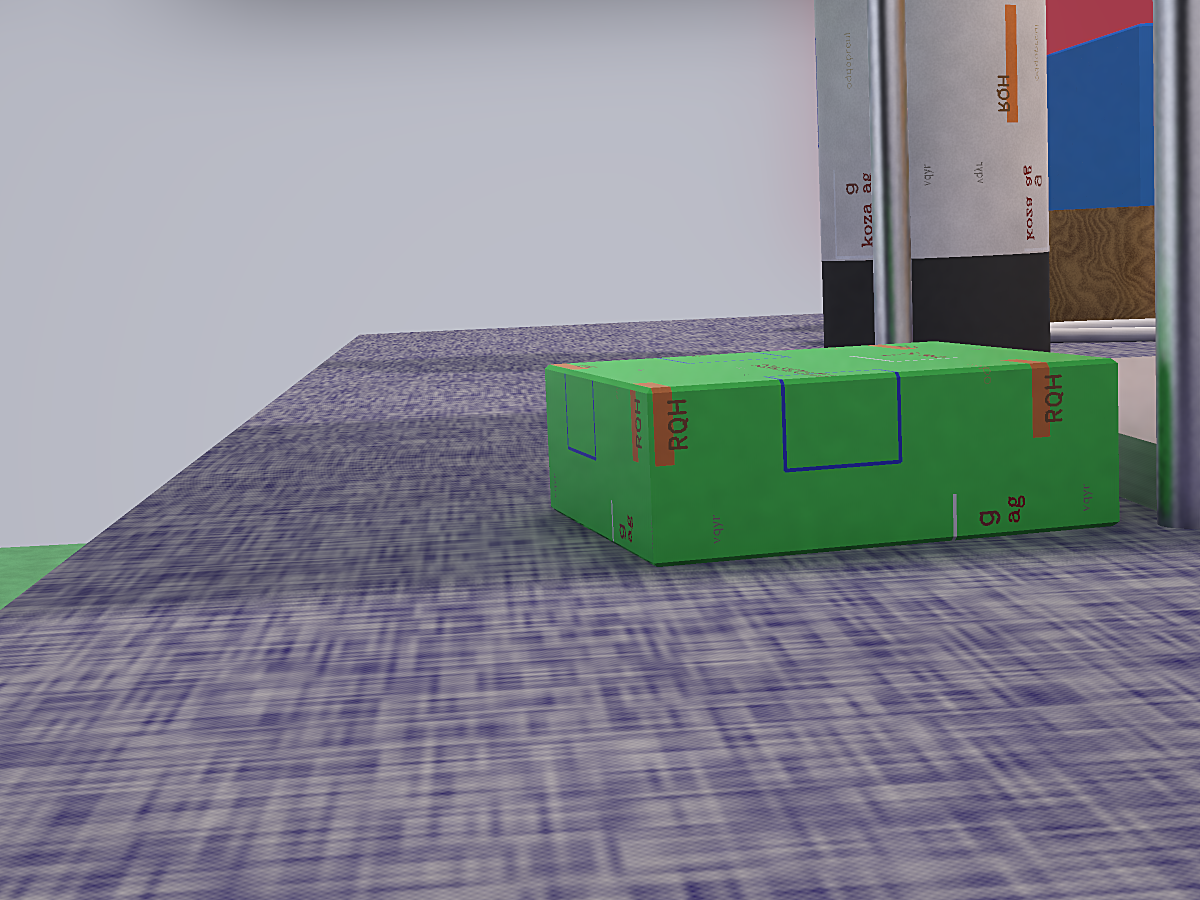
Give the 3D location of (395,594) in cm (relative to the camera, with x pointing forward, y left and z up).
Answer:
(27.4, 3.1, -2.2)

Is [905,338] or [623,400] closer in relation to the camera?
[623,400]

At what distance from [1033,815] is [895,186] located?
36.6cm

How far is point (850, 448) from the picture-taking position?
29.3 centimetres

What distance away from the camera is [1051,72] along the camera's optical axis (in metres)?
2.64

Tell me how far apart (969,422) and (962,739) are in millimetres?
121

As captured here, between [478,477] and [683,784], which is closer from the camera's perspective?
[683,784]

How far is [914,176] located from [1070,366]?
15.11 inches

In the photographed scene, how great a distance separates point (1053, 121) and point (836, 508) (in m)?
2.48

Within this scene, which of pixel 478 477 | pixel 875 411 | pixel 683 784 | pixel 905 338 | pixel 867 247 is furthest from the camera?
pixel 867 247

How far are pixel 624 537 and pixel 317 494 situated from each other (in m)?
0.11

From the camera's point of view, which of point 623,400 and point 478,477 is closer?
point 623,400

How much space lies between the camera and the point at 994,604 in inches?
9.77

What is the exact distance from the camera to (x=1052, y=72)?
8.655 feet

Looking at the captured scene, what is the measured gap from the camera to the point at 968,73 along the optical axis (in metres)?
0.67

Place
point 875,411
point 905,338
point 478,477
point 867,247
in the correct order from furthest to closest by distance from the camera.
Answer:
point 867,247 → point 905,338 → point 478,477 → point 875,411

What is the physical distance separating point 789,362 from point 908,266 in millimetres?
195

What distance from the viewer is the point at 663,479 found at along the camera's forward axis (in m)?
0.28

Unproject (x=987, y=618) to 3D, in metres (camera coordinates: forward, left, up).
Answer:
(0.240, -0.051, -0.022)

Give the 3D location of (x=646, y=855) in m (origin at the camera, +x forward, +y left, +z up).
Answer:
(0.153, -0.004, -0.034)

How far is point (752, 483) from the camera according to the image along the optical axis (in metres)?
0.29

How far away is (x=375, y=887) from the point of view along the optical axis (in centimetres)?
14.8

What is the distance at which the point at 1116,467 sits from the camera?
30.5 centimetres
